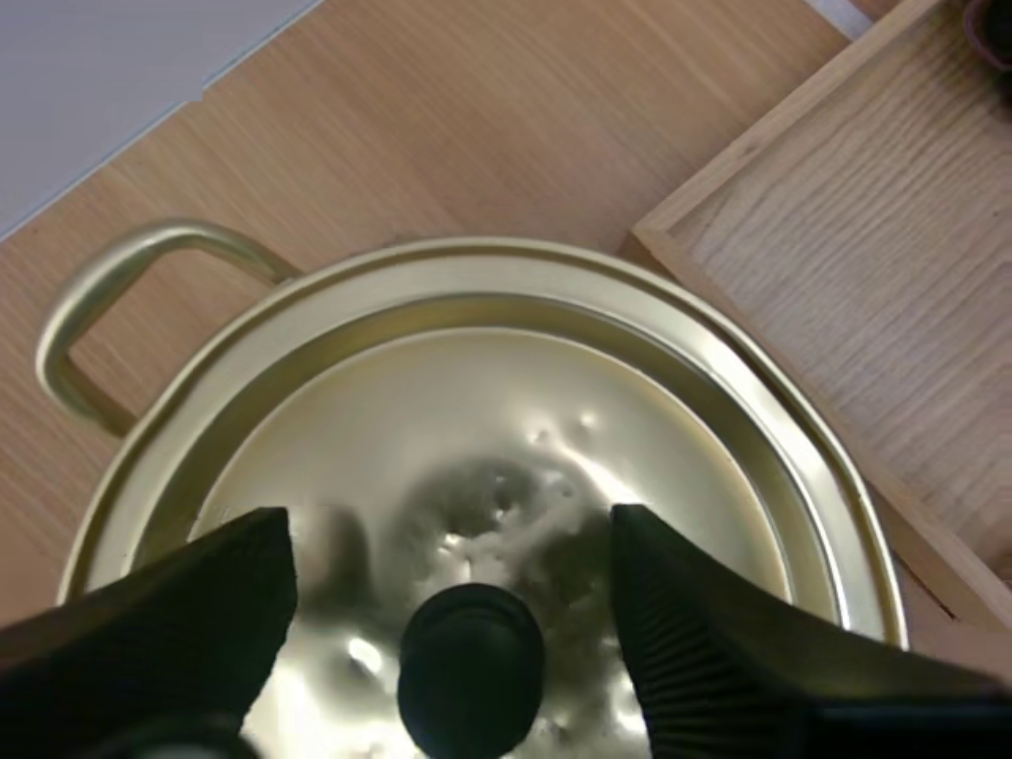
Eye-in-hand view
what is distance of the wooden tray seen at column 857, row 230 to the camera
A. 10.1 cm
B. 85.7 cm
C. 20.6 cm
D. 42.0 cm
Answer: C
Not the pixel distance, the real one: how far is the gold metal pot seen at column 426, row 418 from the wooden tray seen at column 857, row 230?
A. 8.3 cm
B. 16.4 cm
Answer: B
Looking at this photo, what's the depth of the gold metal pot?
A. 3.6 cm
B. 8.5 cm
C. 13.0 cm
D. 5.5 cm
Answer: C
